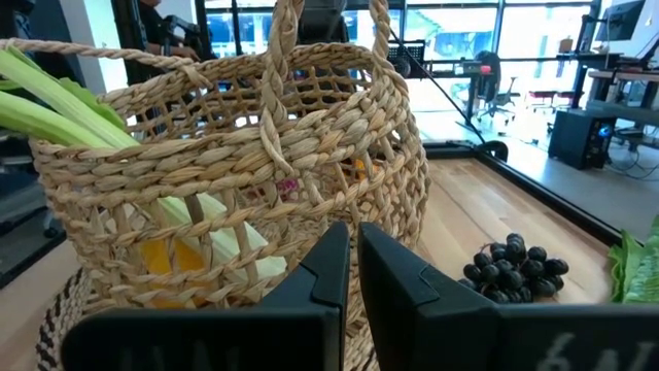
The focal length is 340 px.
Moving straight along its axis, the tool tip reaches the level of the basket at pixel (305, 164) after 4.1 cm.
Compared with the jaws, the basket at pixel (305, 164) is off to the left.
